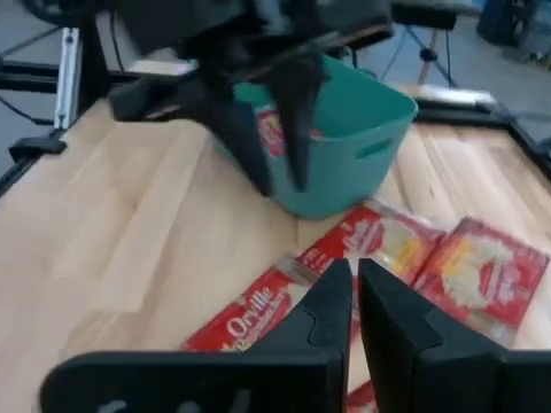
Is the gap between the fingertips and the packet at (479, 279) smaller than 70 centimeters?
Yes.

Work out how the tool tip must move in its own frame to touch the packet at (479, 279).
Right by 14.9 centimeters, down by 14.3 centimeters, forward by 23.2 centimeters.

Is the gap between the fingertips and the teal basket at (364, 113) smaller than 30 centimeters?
No.

